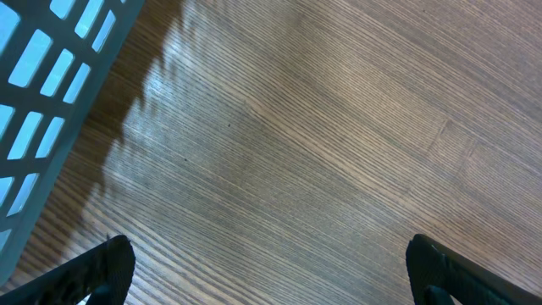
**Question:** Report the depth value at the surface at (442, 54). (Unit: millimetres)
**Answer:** The surface at (442, 54) sits about 259 mm away.

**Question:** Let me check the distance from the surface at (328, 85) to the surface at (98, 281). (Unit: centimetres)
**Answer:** That's roughly 21.6 cm.

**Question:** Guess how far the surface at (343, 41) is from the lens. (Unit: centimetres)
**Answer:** It's roughly 24.7 cm from the lens.

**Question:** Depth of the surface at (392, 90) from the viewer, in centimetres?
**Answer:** Maybe 25.0 cm.

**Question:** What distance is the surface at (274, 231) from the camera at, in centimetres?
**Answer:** I'd estimate 23.1 cm.

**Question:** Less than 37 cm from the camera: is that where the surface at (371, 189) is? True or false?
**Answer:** true

